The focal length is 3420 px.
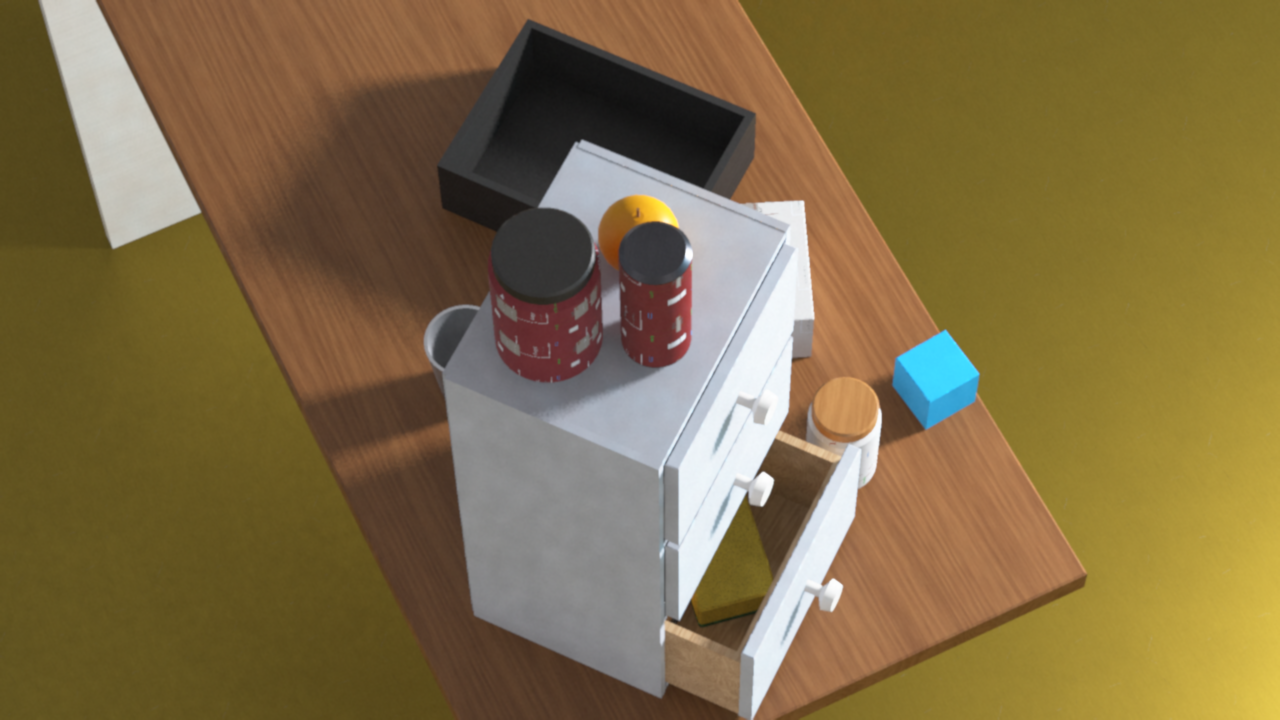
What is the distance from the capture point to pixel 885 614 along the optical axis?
2939 mm

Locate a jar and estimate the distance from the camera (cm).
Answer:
(846,421), 290.5 cm

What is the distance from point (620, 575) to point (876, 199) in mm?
1550

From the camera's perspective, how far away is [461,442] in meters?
2.65

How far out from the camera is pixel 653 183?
2643 millimetres

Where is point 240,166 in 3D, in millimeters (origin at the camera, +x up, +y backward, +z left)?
(179, -3161, 369)

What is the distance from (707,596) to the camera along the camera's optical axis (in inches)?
114.11

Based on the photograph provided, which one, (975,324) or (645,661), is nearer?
(645,661)

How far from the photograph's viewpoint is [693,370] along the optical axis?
256.4cm

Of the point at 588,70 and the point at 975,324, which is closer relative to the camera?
the point at 588,70

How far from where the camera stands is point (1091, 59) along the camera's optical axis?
4291 millimetres

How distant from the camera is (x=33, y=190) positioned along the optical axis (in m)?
4.21

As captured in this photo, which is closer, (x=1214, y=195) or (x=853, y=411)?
(x=853, y=411)

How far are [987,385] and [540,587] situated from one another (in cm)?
135.5

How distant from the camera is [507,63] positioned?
3.12 metres

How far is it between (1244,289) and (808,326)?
126.5 centimetres

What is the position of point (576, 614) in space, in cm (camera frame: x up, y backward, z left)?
(-21.1, -283.4, 5.3)

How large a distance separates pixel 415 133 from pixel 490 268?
721 millimetres
